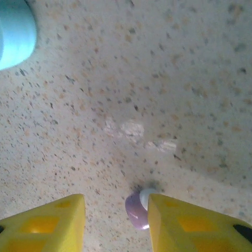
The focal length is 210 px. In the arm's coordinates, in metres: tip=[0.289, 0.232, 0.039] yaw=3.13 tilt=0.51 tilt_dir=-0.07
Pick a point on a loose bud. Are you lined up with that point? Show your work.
Loose bud: at (136, 212)
Going straight down, the gripper lands at: (141, 168)
Gap right in the picture ≈ 0.003 m
Gap up in the picture ≈ -0.021 m
Picture right, in the arm's axes = (cos(yaw), sin(yaw)) = (cos(3.13), sin(3.13)) = (-1.000, 0.012)
Picture up, in the arm's axes = (-sin(yaw), cos(yaw)) = (-0.012, -1.000)
Move = gap right * picture right + gap up * picture up = 0.003 * (-1.000, 0.012) + (-0.021) * (-0.012, -1.000) = (-0.003, 0.021) m
New position = tip + move = (0.289, 0.232) + (-0.003, 0.021) = (0.286, 0.253) m
Length of the move = sqrt((-0.003)^2 + 0.021^2) = 0.021 m
Lined up (within 0.02 m)? 0.021 >= 0.02, so no
